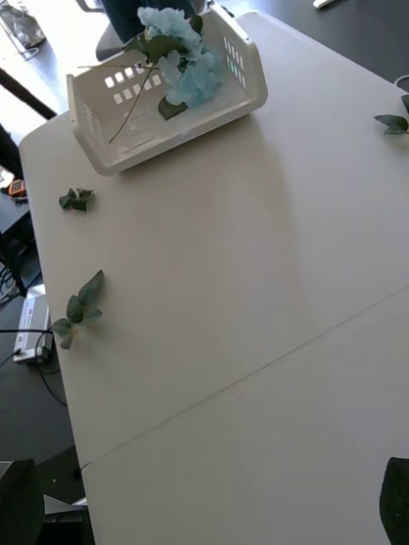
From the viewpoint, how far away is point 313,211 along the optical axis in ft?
1.95

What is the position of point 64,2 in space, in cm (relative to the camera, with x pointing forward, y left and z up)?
(396.5, 144.3, 278.0)

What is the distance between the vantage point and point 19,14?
3.54 m

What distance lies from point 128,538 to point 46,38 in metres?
4.46

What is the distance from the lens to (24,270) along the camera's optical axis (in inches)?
75.73

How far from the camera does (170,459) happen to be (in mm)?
452

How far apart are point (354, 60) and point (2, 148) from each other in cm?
184.3

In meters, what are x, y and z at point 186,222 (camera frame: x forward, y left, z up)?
(0.662, 0.031, 0.085)

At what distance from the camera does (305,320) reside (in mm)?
499

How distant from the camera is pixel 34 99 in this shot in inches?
48.85

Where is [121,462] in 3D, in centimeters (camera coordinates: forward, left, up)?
(46.8, 10.2, -23.5)

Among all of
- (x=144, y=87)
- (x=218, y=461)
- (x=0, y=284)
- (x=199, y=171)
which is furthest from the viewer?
(x=0, y=284)

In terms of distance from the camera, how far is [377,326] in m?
0.47

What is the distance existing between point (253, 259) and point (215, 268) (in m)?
0.06

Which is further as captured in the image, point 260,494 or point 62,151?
point 62,151

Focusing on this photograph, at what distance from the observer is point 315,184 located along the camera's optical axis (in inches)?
24.53

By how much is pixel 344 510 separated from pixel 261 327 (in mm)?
223

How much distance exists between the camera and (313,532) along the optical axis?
37.3cm

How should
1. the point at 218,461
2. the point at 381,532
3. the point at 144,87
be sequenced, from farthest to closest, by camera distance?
the point at 144,87 → the point at 218,461 → the point at 381,532

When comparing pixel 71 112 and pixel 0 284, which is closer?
pixel 71 112

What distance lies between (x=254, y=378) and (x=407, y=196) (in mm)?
345

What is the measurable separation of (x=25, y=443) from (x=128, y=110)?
1.25 m

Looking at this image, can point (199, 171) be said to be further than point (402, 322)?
Yes
